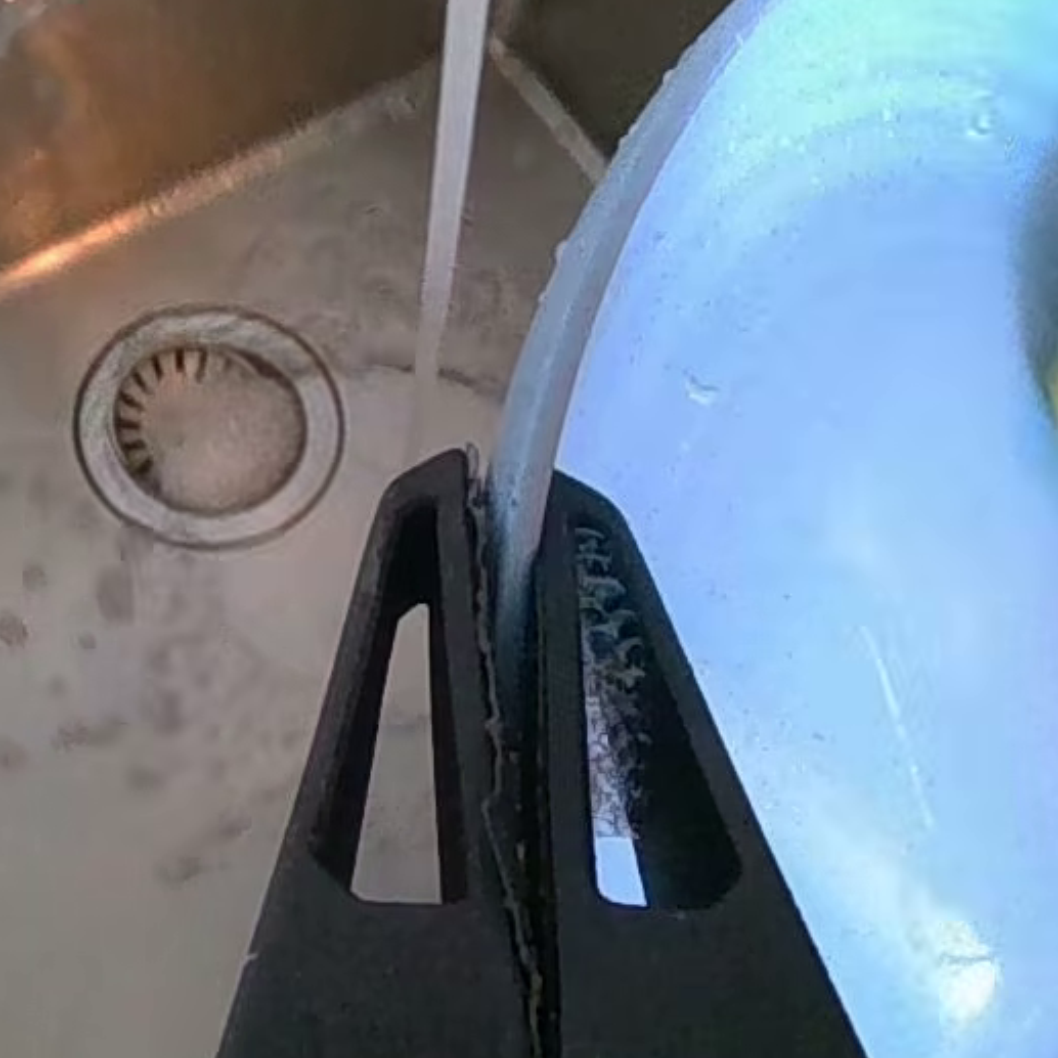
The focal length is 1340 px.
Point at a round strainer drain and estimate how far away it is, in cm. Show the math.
Pixel: (209, 404)
Edge pixels: (76, 428), (340, 428)
Size in the image = 340 − 76 = 264 px
Physical size ≈ 11.1 cm
Depth = focal length × physical size ÷ size in the image = 1340 × 11.1 ÷ 264 = 56.3 cm
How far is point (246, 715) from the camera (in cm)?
52.5
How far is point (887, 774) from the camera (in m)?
0.207
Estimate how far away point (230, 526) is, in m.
0.551
